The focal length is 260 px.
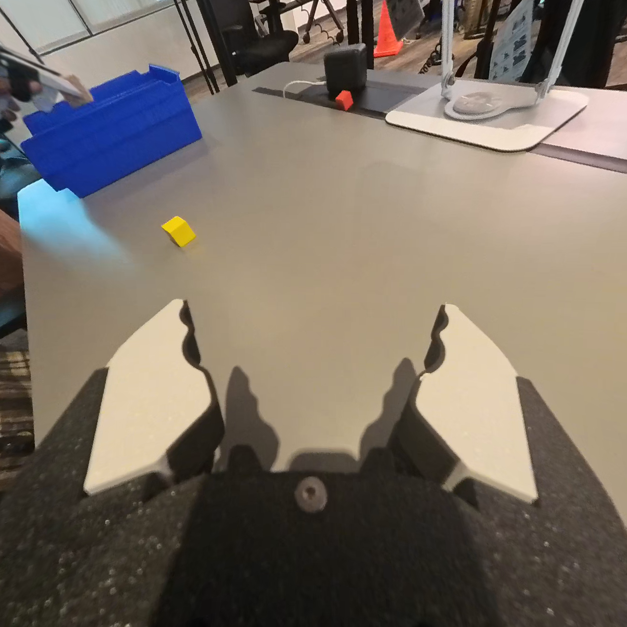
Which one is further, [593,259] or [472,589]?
[593,259]

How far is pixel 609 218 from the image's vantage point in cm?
23.6

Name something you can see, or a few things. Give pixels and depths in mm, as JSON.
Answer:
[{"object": "black box", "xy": [345, 68], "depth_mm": 502}, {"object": "bin", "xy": [111, 136], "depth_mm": 461}, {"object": "small red block", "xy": [344, 100], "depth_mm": 475}, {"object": "small yellow block", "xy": [178, 231], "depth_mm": 329}, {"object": "table", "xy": [339, 220], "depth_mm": 310}]

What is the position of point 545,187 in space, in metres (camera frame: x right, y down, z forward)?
(0.242, -0.131, 0.274)

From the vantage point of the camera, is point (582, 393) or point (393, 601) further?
point (582, 393)

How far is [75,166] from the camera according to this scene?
0.46 metres

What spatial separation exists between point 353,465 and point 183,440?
0.456ft

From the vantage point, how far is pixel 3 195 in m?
1.64

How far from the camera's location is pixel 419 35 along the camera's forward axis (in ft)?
10.34

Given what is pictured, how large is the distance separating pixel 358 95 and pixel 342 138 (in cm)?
17.1

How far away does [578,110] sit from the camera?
33.1 centimetres

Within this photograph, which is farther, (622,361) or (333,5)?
(333,5)

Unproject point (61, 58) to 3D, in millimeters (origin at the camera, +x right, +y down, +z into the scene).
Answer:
(-3100, -3132, 3237)

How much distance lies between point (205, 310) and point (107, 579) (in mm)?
250

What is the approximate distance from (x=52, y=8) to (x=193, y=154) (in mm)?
4966

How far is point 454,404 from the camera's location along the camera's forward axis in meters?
0.07

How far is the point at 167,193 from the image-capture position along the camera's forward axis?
44.0cm

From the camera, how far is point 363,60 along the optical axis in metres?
0.50
